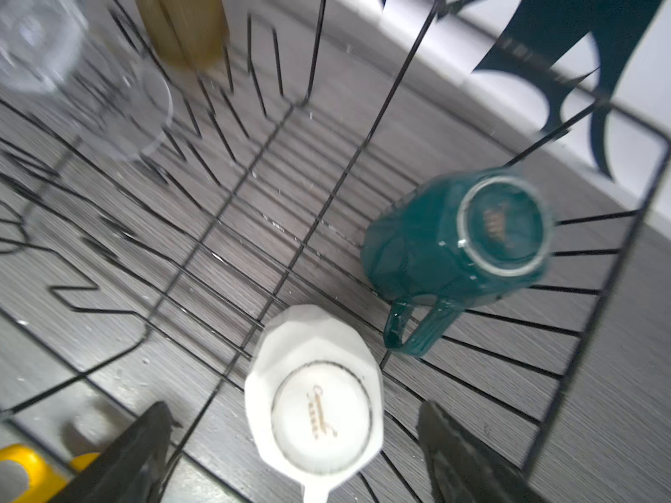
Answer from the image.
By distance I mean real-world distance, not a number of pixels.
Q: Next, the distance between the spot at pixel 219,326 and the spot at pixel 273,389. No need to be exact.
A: 144 mm
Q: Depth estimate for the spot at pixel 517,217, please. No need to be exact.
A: 154 mm
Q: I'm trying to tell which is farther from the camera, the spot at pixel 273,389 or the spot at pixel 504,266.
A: the spot at pixel 504,266
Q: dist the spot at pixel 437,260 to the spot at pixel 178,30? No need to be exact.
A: 257 mm
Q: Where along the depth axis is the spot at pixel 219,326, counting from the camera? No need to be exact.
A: 245 mm
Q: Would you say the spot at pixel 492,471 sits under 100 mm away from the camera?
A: yes
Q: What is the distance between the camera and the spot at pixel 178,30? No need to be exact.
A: 215 mm
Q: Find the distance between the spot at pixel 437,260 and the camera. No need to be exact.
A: 159 mm
